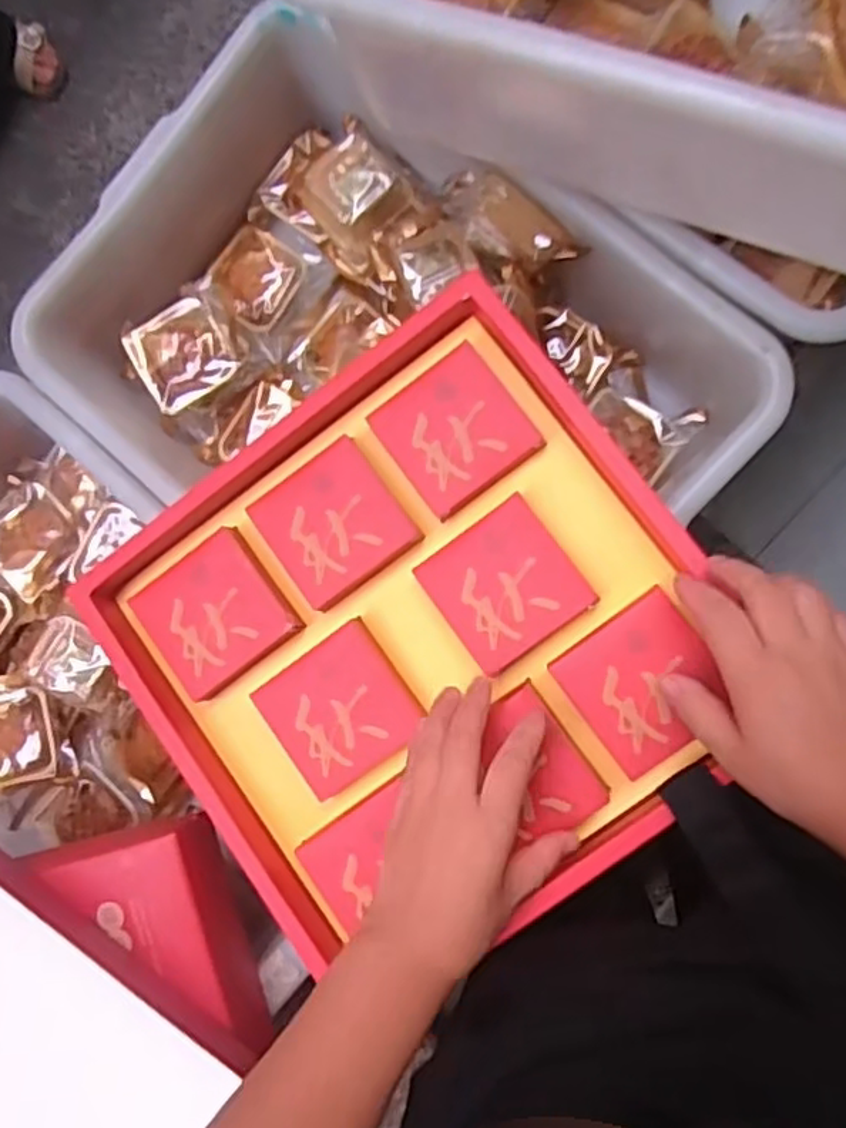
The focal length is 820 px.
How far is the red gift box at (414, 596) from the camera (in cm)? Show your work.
Edges: (217, 832), (650, 489)
True span ≈ 35.8 cm
Span in pixels = √((650 - 217)² + (832 - 489)²) = 552 px
Depth = focal length · true span / span in pixels = 820 · 35.8 / 552 = 53.2 cm
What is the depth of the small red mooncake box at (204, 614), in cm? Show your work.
Edges: (161, 656), (267, 576)
True span ≈ 8.9 cm
Span in pixels = √((267 - 161)² + (656 - 576)²) = 133 px
Depth = focal length · true span / span in pixels = 820 · 8.9 / 133 = 54.9 cm
